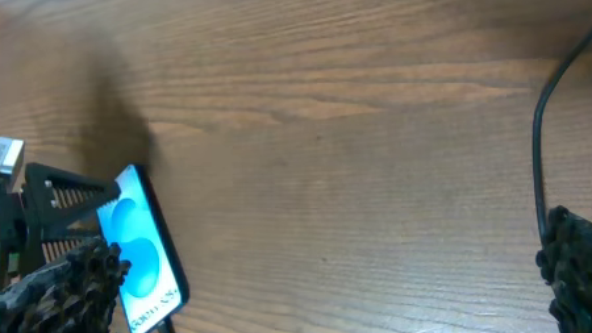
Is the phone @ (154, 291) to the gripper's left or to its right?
I'd say left.
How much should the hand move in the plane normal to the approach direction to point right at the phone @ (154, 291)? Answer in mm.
Move 148 millimeters to the left and 247 millimeters down.
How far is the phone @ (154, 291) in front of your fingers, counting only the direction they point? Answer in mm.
212 millimeters more.
